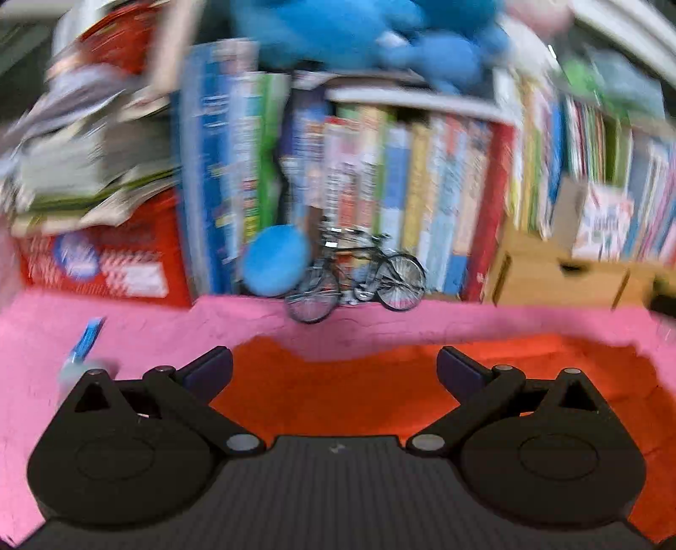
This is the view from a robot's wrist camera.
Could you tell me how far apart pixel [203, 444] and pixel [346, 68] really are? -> 13.1 inches.
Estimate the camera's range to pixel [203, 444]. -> 2.2 inches.
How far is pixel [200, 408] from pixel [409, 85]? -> 13.2 inches.
